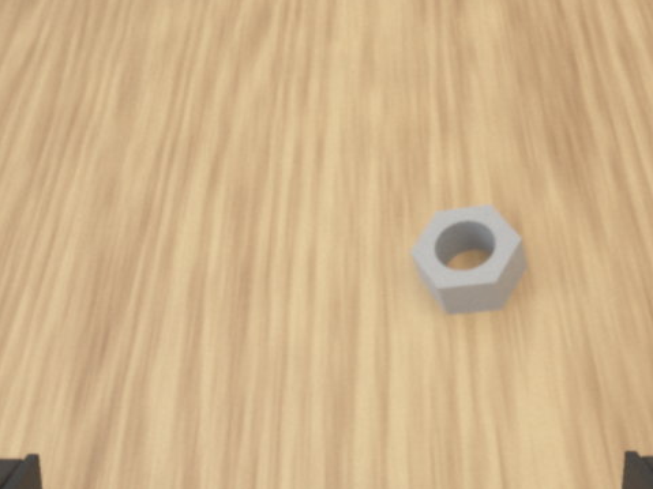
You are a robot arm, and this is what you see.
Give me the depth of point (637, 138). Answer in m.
0.358
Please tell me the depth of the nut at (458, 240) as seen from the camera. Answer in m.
0.343
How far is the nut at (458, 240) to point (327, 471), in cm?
10.9
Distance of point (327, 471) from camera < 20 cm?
No.
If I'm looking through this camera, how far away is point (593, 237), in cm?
33.5
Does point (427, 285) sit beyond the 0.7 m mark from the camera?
No.
